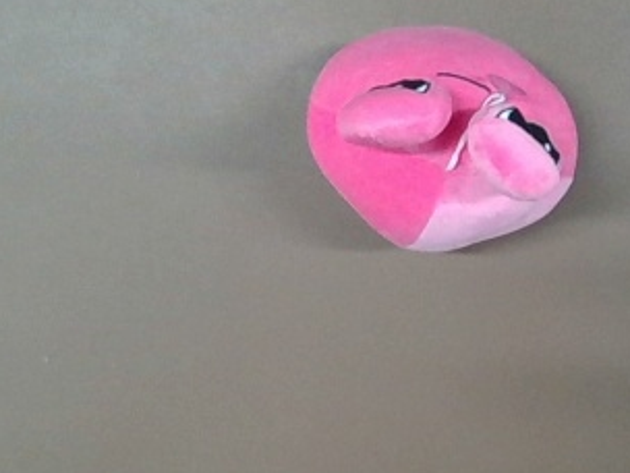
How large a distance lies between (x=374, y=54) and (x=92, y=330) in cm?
32.2

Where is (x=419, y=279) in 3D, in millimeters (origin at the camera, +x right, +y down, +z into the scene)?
(81, 33, 613)

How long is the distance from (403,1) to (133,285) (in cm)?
29.8

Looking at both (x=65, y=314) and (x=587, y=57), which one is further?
(x=65, y=314)

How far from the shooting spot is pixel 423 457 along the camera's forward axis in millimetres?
631

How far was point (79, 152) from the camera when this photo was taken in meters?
0.636

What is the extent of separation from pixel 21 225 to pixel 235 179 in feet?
0.573

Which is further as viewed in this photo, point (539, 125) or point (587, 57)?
point (587, 57)

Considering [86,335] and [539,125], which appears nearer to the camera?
[539,125]

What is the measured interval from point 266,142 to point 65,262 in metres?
0.187

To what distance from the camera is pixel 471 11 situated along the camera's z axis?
58.3 centimetres

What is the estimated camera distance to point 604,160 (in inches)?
22.97

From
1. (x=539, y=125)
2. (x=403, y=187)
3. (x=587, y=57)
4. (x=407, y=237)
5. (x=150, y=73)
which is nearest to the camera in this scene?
(x=539, y=125)

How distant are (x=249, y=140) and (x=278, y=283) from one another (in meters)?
0.111

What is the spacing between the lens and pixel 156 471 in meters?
0.664

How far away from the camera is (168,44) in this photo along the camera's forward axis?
2.020 feet

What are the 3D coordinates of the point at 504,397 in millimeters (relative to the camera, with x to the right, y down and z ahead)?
(149, 127, 616)

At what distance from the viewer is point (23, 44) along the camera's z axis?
631 millimetres

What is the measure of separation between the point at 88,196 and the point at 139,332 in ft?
0.373

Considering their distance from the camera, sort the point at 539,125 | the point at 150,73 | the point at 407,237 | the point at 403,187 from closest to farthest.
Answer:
the point at 539,125 < the point at 403,187 < the point at 407,237 < the point at 150,73

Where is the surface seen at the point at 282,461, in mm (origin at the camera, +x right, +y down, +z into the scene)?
(-26, 184, 648)

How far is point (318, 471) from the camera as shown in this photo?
2.115 ft

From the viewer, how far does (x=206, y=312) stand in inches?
25.18
